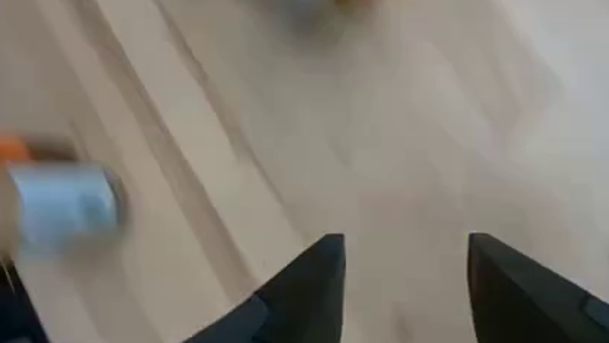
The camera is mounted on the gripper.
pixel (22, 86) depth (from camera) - 42 centimetres
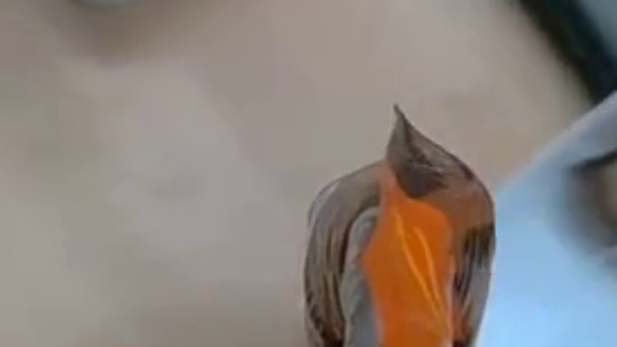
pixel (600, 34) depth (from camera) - 37 centimetres
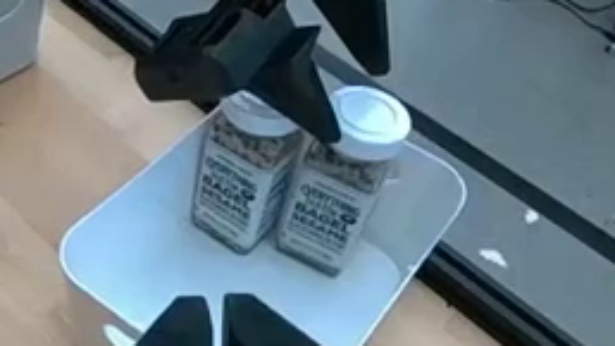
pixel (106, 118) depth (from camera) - 53 centimetres
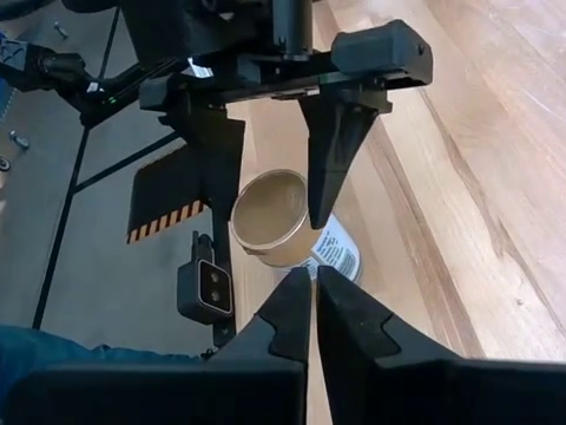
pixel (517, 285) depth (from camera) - 26 centimetres
